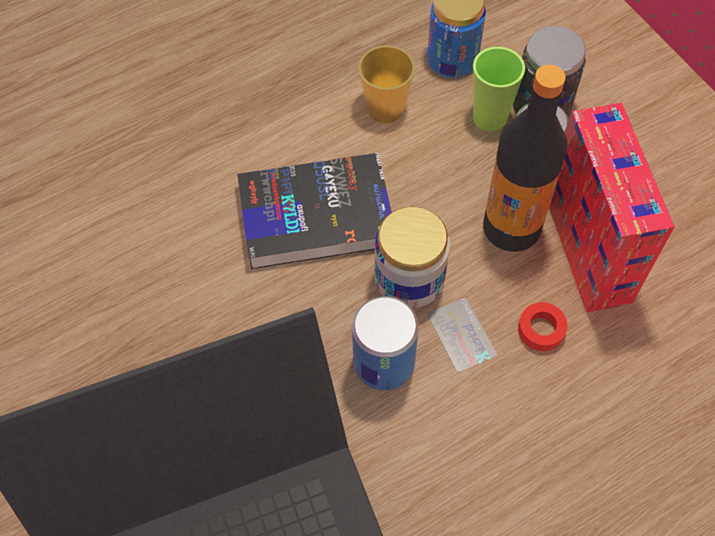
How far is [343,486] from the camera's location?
107.4 cm

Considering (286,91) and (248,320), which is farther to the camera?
(286,91)

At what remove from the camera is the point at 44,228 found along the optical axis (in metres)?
2.325

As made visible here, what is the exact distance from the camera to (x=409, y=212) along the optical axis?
44.41 inches

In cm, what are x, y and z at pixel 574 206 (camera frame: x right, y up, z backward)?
(26.1, 7.4, -115.2)

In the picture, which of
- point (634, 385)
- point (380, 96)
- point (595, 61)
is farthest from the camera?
point (595, 61)

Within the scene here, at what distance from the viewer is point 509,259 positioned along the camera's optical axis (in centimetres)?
122.1

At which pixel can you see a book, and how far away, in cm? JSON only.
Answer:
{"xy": [313, 209], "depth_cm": 122.5}

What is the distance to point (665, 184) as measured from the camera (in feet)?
4.168

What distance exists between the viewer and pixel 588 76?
1.358 meters

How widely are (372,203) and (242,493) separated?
1.305ft

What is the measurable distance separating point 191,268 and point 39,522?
1.197 feet

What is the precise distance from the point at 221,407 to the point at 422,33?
1.813 metres

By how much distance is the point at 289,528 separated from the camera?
105.2 cm

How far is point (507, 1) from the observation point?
2.648m

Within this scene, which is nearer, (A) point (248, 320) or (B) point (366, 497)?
(B) point (366, 497)

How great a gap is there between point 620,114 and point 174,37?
1.765 meters

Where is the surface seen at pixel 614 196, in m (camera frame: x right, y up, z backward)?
(0.279, 0.078, -1.042)

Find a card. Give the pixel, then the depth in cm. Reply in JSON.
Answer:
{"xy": [462, 334], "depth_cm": 117.2}
